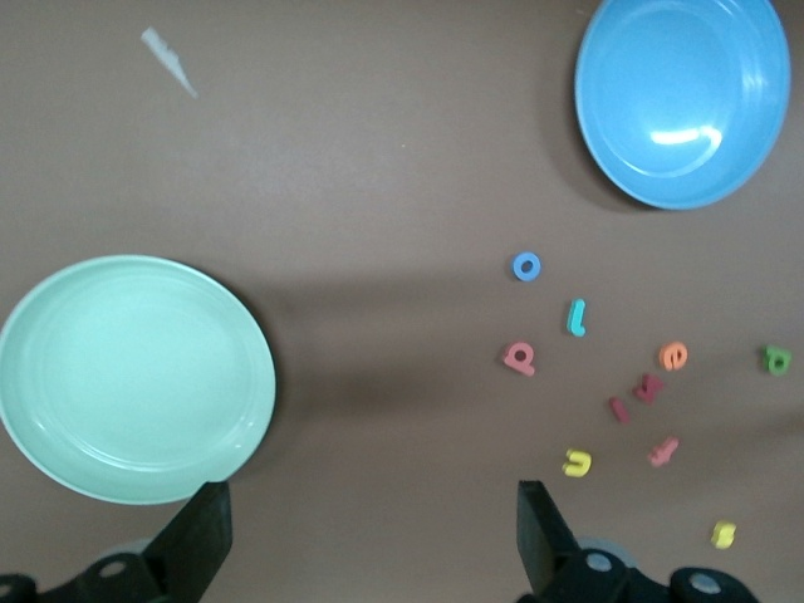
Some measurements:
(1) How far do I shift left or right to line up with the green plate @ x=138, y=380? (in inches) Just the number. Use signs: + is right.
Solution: -8.0
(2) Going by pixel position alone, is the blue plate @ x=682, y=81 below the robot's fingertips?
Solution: no
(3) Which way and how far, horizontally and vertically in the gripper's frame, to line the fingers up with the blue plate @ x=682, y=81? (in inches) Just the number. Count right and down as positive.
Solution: +9.9, -9.3
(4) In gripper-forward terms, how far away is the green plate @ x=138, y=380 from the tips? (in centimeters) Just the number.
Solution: 22.1
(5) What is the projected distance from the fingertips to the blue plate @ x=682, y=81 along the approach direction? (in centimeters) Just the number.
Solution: 28.0
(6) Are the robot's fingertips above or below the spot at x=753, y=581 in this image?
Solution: above
